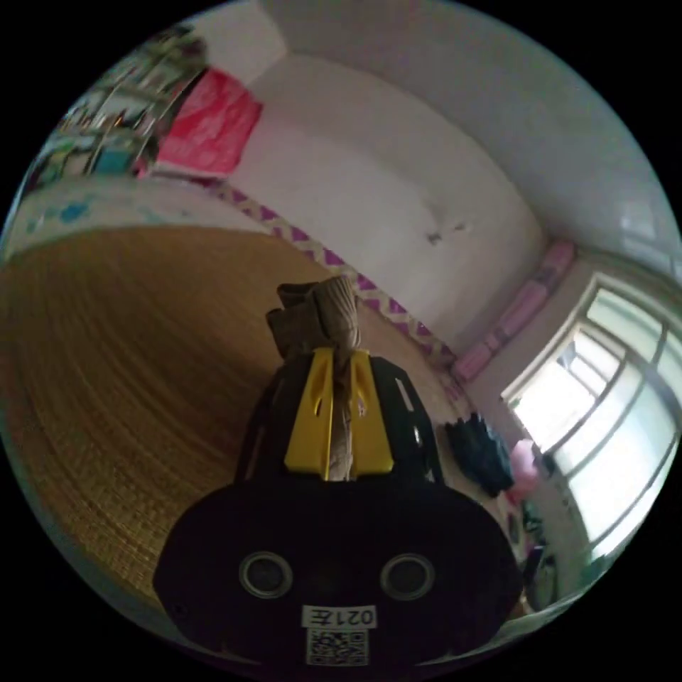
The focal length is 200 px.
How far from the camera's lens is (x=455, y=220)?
1584mm

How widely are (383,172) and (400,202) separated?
335 millimetres

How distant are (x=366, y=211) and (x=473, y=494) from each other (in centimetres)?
214.4

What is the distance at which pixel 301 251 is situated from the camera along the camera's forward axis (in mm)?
1734

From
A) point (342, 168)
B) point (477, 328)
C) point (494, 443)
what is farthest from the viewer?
point (477, 328)

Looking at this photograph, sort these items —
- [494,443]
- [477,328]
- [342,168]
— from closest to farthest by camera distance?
1. [494,443]
2. [342,168]
3. [477,328]

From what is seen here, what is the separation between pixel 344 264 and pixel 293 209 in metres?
0.732

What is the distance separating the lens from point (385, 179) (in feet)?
4.794

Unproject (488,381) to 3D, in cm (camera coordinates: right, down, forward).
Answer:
(154.4, 37.6, 182.4)

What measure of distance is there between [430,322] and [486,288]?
778 millimetres

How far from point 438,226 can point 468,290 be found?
768 mm

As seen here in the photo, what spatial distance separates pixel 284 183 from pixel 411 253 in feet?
4.634

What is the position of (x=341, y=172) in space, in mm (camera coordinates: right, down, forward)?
(-35, -1597, 1446)

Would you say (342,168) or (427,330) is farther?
(427,330)

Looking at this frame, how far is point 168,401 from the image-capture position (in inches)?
10.13

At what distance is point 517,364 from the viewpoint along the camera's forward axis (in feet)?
5.246

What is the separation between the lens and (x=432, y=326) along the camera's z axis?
2133 millimetres

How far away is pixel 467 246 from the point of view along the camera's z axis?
1.693m

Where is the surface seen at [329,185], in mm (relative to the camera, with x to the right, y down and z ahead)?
(-140, -1483, 1508)

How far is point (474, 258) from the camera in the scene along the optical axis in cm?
174.3

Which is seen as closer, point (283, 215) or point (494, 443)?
point (494, 443)

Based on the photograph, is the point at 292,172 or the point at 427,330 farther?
the point at 427,330

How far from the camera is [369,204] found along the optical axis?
158.9cm
